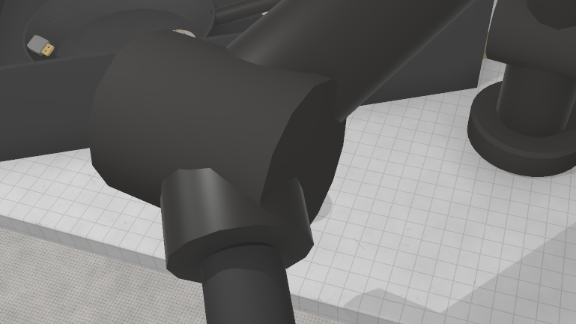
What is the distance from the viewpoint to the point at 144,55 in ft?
1.10

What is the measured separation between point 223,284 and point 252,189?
1.81 inches

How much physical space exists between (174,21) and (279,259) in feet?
2.12

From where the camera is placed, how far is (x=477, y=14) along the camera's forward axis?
693 mm

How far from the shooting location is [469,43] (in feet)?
2.36

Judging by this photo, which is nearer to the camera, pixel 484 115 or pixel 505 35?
pixel 505 35

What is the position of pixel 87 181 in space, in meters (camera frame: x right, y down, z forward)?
(-0.215, 0.021, 0.699)

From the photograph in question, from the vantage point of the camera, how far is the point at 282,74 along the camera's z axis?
320mm

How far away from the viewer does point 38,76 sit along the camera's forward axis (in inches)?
25.95

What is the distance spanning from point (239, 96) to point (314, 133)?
0.05 m

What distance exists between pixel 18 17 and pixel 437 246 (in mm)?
675

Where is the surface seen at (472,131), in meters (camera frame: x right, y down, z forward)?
(0.198, -0.033, 0.690)

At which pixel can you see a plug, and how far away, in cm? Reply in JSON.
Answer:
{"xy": [40, 46], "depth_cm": 79.5}

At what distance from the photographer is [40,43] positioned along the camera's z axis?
0.80 m

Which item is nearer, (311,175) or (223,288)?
(223,288)

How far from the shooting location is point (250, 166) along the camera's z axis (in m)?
0.30

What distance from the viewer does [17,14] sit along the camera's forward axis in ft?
3.06
